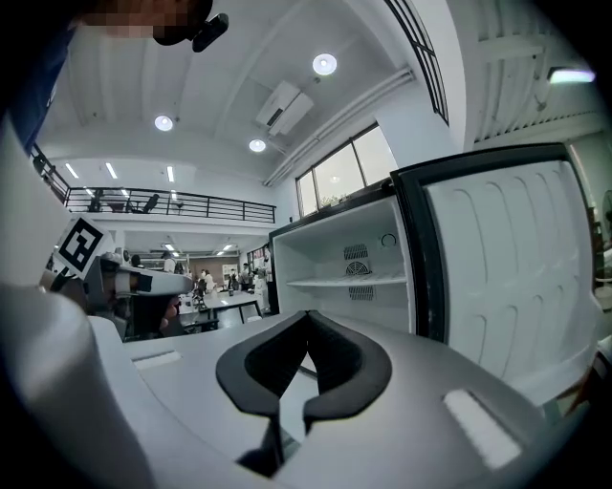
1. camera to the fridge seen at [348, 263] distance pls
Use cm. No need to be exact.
51
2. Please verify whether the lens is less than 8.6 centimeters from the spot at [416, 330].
Nope.
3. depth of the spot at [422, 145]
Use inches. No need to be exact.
78
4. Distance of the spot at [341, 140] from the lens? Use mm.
3591
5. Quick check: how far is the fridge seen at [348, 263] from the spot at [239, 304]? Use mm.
1572
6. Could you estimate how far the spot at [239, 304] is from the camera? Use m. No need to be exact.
1.56
